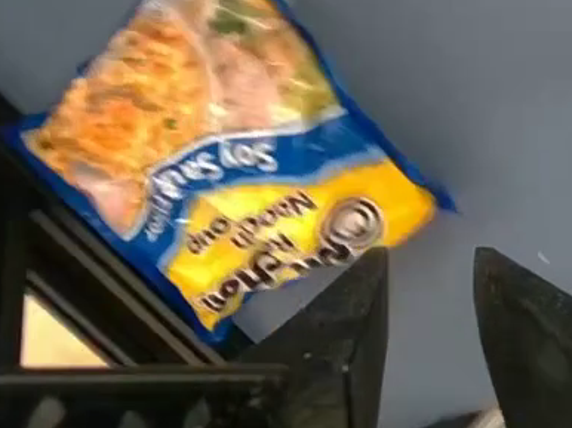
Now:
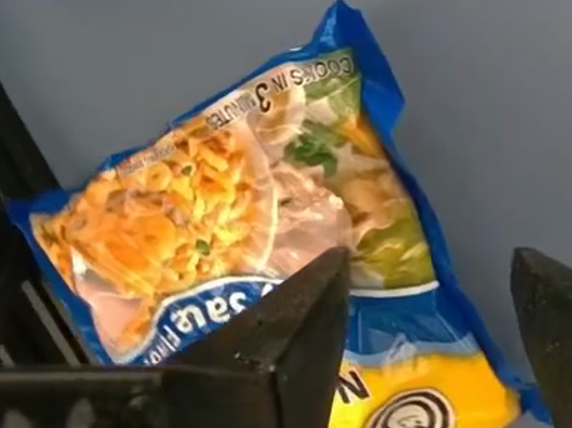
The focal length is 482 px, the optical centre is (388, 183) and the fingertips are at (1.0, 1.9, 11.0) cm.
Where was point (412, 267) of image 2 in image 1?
[321, 100]
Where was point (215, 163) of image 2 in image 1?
[161, 50]
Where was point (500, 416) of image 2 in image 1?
[418, 211]
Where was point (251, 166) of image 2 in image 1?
[189, 46]
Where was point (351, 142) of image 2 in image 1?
[256, 9]
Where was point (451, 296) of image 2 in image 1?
[357, 119]
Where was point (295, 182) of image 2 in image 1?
[223, 51]
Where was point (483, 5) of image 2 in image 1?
out of view
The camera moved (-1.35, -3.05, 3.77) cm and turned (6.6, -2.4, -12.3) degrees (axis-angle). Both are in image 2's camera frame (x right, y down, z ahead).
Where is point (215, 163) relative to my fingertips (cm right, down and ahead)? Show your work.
Same point in image 1: (161, 50)
Lens distortion: small
Corrected for the turn = (161, 50) rotated by (-6.6, 2.4, 12.3) degrees = (217, 69)
Parallax in y = 69 - 163 = -94 px
Pixels from centre = 69 - 183 = -114 px
Depth = (focal length * move down - pixels from centre * move ahead) / parallax = (482 * (-3.05) - (-114) * 3.77) / (-94) = (-1470.1 - (-429.78)) / (-94) = -1040.32 / (-94) = 11.1 cm
Right of the camera = (x - centre x) * depth / focal length = (215 - 388) * 11.1 / 482 = -4.0 cm
Down from the camera = (y - centre y) * depth / focal length = (163 - 183) * 11.1 / 482 = -0.5 cm
From the fingertips = (right, down, depth) - fingertips = (-4.0, -0.5, 11.1) - (1.0, 1.9, 11.0) = (-5.0, -2.4, 0.1) cm
Would the fingertips close on that exact spot? no
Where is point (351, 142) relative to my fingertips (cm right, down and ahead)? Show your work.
Same point in image 1: (256, 9)
Lens distortion: small
Corrected for the turn = (256, 9) rotated by (-6.6, 2.4, 12.3) degrees = (314, 50)
Parallax in y = 50 - 142 = -92 px
Pixels from centre = 50 - 183 = -133 px
Depth = (focal length * move down - pixels from centre * move ahead) / parallax = (482 * (-3.05) - (-133) * 3.77) / (-92) = (-1470.1 - (-501.41)) / (-92) = -968.69 / (-92) = 10.5 cm
Right of the camera = (x - centre x) * depth / focal length = (351 - 388) * 10.5 / 482 = -0.8 cm
Down from the camera = (y - centre y) * depth / focal length = (142 - 183) * 10.5 / 482 = -0.9 cm
From the fingertips = (right, down, depth) - fingertips = (-0.8, -0.9, 10.5) - (1.0, 1.9, 11.0) = (-1.8, -2.8, -0.5) cm
Would the fingertips close on that exact spot? no
